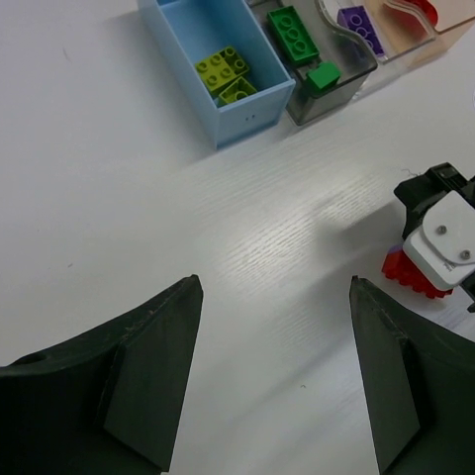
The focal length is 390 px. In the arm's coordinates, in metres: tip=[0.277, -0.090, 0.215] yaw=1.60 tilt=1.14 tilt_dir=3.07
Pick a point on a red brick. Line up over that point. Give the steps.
Red brick: at (409, 274)
Spot straight below the gripper: (236, 318)
Gap right in the image ≈ 0.166 m
Gap up in the image ≈ 0.042 m
Image right, in the arm's axes = (cos(yaw), sin(yaw)) = (cos(1.60), sin(1.60)) = (-0.029, 1.000)
Image up, in the arm's axes = (-sin(yaw), cos(yaw)) = (-1.000, -0.029)
Move = gap right × image right + gap up × image up = 0.166 × (-0.029, 1.000) + 0.042 × (-1.000, -0.029) = (-0.047, 0.165) m
New position = tip + move = (0.277, -0.090) + (-0.047, 0.165) = (0.230, 0.075) m
Length of the move = √((-0.047)² + 0.165²) = 0.172 m
Lined up before the move (within 0.02 m)? 0.172 ≥ 0.02, so no
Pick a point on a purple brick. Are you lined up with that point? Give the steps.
Purple brick: at (359, 22)
Spot straight below the gripper: (236, 318)
Gap right in the image ≈ 0.124 m
Gap up in the image ≈ 0.320 m
Image right, in the arm's axes = (cos(yaw), sin(yaw)) = (cos(1.60), sin(1.60)) = (-0.029, 1.000)
Image up, in the arm's axes = (-sin(yaw), cos(yaw)) = (-1.000, -0.029)
Move = gap right × image right + gap up × image up = 0.124 × (-0.029, 1.000) + 0.320 × (-1.000, -0.029) = (-0.324, 0.115) m
New position = tip + move = (0.277, -0.090) + (-0.324, 0.115) = (-0.047, 0.025) m
Length of the move = √((-0.324)² + 0.115²) = 0.344 m
Lined up (within 0.02 m)? 0.344 ≥ 0.02, so no
